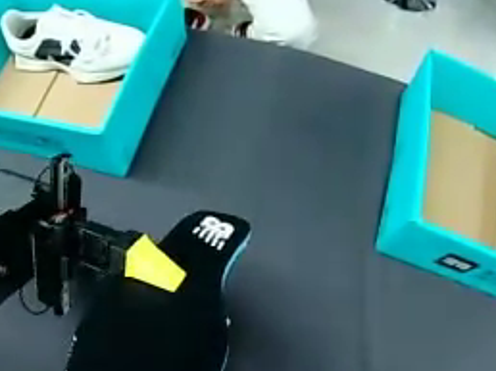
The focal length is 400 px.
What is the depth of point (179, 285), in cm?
26.7
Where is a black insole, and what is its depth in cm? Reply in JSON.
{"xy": [145, 364], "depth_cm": 20.8}
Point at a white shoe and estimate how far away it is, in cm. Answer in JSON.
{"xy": [77, 43], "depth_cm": 60.7}
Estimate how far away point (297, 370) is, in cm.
53.2
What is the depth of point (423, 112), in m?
0.471
